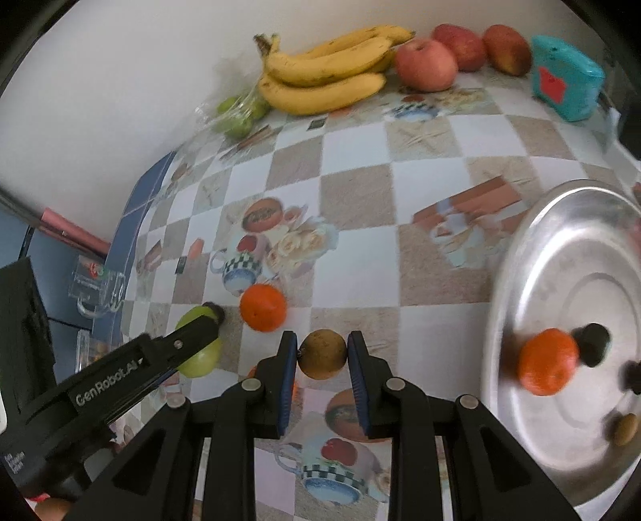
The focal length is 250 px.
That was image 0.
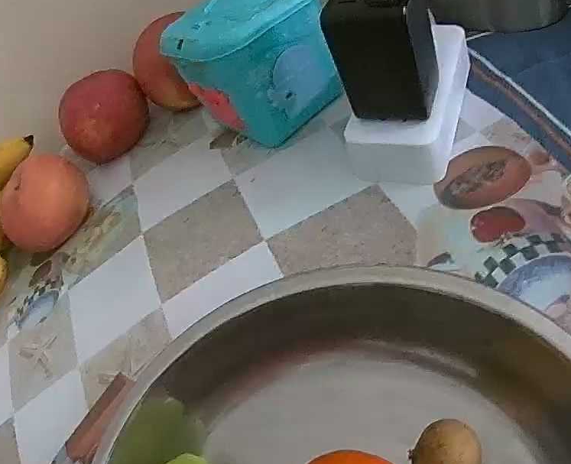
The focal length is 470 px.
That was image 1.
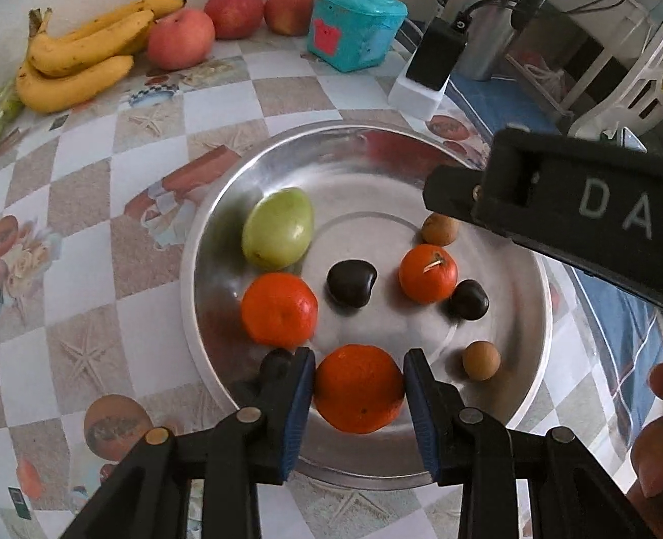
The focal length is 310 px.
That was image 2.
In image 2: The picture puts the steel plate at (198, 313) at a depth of 0.145 m.
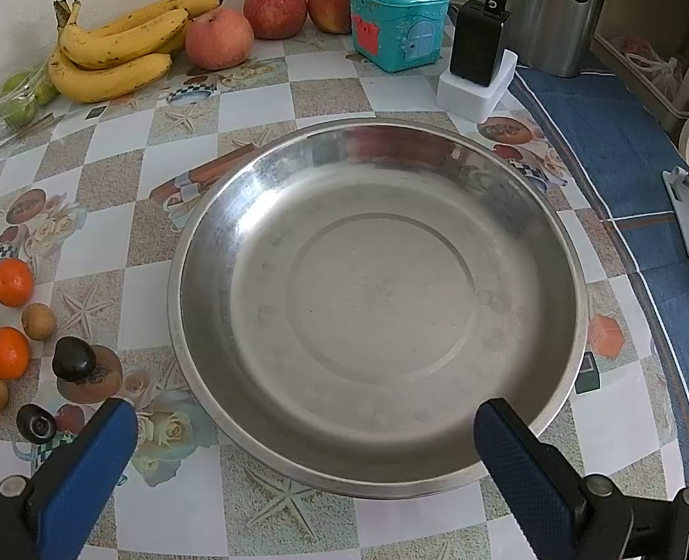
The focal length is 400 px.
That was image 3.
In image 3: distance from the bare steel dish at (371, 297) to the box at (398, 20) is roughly 0.257 m
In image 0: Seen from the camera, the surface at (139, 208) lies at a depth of 0.461 m.
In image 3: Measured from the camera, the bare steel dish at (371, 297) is 0.237 m away.
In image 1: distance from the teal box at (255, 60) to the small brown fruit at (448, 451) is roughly 0.215 m
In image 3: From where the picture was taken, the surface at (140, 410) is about 0.200 m away.
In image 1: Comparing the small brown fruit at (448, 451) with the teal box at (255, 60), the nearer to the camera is the small brown fruit.
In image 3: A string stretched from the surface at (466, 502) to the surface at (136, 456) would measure 0.183 m.
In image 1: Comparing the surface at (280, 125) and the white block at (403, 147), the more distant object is the surface at (280, 125).
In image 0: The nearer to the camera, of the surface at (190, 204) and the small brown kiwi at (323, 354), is the small brown kiwi at (323, 354).
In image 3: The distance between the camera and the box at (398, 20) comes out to 0.303 m.
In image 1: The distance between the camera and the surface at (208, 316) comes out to 0.197 m.
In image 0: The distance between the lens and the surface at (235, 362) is 0.205 m.
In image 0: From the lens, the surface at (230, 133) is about 0.313 m away.
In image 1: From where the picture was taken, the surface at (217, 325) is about 0.193 m away.
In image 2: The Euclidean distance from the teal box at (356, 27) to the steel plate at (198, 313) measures 0.287 m.
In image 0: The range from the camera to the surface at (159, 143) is 0.463 m.
